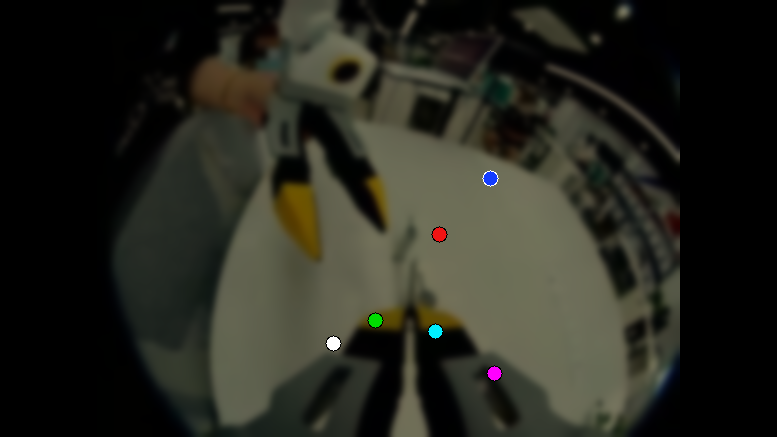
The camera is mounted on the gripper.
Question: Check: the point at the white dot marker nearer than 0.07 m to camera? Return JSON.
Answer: {"value": false}

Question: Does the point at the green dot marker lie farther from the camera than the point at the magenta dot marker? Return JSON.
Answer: {"value": true}

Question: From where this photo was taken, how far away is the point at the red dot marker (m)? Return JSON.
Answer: {"value_m": 0.302}

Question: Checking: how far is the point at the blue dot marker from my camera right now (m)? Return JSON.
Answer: {"value_m": 0.487}

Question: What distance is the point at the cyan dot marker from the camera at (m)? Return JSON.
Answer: {"value_m": 0.079}

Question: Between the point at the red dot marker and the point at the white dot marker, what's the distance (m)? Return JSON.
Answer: {"value_m": 0.220}

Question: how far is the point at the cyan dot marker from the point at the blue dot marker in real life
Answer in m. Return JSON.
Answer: {"value_m": 0.500}

